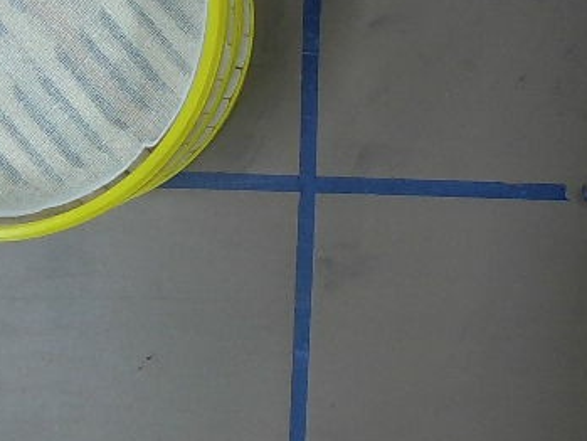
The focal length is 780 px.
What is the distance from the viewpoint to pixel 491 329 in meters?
0.473

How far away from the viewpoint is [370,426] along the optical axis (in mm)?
485

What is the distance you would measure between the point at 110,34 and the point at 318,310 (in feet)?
0.675

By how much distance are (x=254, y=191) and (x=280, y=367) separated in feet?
0.359

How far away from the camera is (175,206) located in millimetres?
469

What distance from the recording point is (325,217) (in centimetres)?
46.6

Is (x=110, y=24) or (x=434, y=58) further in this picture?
(x=434, y=58)

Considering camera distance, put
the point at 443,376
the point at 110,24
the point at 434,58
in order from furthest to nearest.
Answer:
the point at 443,376 → the point at 434,58 → the point at 110,24

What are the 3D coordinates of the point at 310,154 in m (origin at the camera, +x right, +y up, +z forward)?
(0.010, 0.040, 0.461)

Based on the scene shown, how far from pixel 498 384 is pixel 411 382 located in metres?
0.053

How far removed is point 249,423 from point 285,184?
149mm

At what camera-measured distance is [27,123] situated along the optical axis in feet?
1.235

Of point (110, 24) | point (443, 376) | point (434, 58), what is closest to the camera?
point (110, 24)

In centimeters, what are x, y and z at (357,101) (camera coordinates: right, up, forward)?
(3.8, 7.0, 45.5)

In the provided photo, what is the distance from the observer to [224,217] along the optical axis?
1.538 ft

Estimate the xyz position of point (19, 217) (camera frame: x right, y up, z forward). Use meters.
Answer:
(-0.128, 0.001, 0.368)

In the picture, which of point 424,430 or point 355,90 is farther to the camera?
point 424,430

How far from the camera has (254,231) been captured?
469mm

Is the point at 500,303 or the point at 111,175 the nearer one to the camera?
the point at 111,175

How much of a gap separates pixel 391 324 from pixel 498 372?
2.86 inches

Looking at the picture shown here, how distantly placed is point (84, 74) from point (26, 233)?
0.082m

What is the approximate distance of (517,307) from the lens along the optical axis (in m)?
0.470

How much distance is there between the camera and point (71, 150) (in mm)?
377
